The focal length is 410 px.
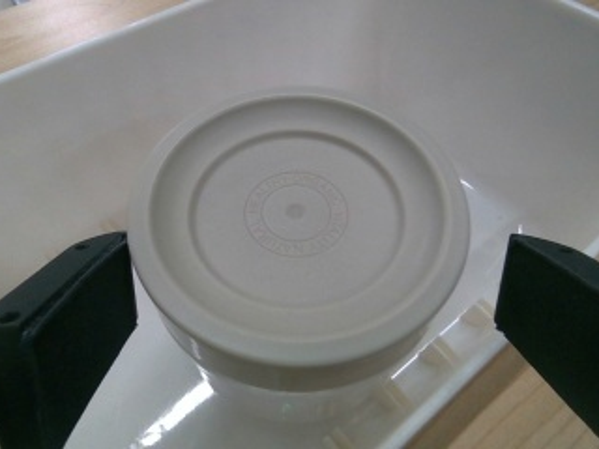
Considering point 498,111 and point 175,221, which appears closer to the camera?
point 175,221

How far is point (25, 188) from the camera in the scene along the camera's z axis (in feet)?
0.453

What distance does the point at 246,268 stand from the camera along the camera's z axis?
8.9cm

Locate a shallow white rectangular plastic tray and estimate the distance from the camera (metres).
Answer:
(540,85), 0.163 metres

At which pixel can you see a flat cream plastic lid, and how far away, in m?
(300, 225), 0.096 m

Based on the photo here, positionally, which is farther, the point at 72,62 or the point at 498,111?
the point at 498,111

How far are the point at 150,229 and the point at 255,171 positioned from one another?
3.1 centimetres

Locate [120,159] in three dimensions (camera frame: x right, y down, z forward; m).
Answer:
(-0.070, -0.025, 0.156)

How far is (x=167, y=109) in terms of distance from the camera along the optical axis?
15.6 cm

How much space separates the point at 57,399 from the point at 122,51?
112 millimetres

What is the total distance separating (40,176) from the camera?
139mm

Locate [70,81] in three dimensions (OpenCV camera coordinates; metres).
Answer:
(-0.074, -0.046, 0.127)

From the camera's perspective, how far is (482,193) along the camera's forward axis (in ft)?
0.679

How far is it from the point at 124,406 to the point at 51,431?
0.101 m

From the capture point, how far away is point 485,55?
17.5 cm

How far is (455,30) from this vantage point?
0.591 ft

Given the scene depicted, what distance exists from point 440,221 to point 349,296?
0.091 ft

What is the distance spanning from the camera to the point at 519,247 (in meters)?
0.086

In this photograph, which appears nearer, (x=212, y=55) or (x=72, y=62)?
(x=72, y=62)
